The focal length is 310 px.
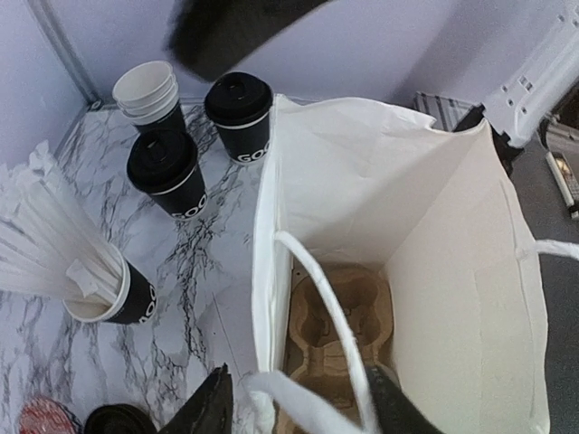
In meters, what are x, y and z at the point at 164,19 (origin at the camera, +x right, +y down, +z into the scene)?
(-0.232, -0.360, 0.423)

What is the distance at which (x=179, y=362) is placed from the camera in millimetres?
328

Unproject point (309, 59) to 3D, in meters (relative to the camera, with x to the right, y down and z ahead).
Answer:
(0.026, -0.292, 0.491)

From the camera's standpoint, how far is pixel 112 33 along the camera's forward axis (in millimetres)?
441

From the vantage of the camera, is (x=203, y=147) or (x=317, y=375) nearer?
(x=317, y=375)

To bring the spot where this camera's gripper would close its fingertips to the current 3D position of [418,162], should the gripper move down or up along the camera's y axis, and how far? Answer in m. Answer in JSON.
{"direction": "up", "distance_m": 0.089}

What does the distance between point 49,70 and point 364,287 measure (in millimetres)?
712

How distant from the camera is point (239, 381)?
1.046 ft

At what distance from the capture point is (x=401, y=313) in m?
0.259

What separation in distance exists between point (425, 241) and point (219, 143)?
367 mm

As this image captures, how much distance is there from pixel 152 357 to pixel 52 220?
209mm

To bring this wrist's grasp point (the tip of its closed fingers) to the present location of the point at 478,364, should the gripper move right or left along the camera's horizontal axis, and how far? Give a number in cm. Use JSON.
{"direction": "right", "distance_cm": 9.6}

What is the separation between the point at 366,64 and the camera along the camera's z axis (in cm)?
48.6

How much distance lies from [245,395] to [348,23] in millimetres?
552

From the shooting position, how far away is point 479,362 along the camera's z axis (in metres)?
0.129

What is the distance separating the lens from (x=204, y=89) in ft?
1.814

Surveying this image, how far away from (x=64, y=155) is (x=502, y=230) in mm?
685

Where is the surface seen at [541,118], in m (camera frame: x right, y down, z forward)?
(0.274, -0.116, 0.250)

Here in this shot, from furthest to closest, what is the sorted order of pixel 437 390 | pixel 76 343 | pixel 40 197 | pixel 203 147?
pixel 203 147
pixel 76 343
pixel 40 197
pixel 437 390

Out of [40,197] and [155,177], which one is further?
[155,177]

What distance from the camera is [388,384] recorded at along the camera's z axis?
0.077 m

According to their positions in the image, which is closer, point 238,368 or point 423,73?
point 238,368

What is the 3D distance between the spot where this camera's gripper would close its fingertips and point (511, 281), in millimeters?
105

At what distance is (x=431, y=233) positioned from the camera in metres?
0.210

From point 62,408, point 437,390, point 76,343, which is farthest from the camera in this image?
point 76,343

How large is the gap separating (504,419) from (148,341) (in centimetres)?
37.6

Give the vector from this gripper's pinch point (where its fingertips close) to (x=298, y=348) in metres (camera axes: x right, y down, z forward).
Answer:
(0.002, 0.069, 0.188)
